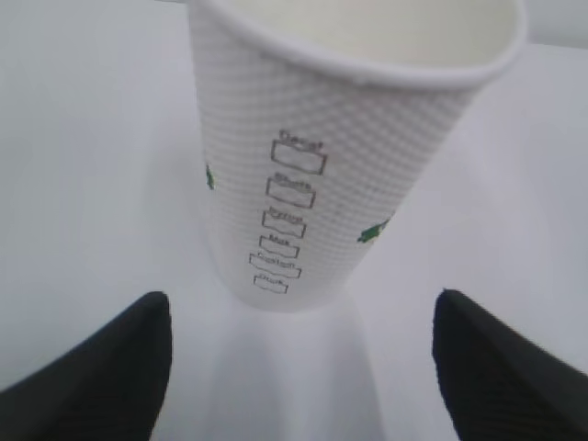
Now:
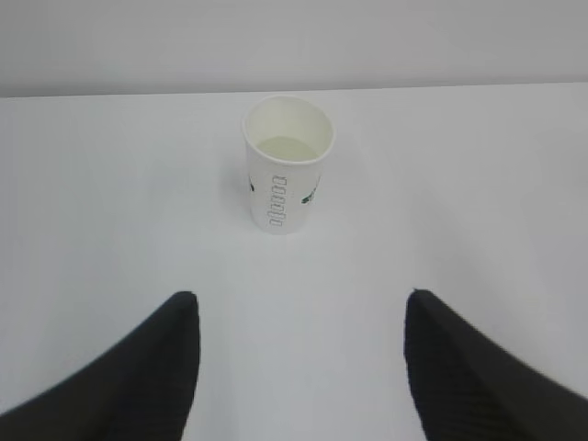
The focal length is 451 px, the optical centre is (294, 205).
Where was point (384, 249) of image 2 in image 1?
hidden
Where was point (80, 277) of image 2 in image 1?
out of view
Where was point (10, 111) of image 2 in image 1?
out of view
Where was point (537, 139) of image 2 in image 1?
out of view
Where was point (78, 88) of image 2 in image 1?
out of view
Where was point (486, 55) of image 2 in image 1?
out of view
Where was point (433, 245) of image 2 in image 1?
out of view
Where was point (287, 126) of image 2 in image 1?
out of view
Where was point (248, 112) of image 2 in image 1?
out of view
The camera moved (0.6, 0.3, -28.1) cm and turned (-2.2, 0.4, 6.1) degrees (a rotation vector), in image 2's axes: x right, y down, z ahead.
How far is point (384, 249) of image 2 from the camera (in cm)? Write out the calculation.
Same point in image 1: hidden, so can't triangulate
Depth ≈ 45.3 cm
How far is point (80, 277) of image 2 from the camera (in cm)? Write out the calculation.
Same point in image 1: out of view, so can't triangulate
Depth ≈ 40.2 cm
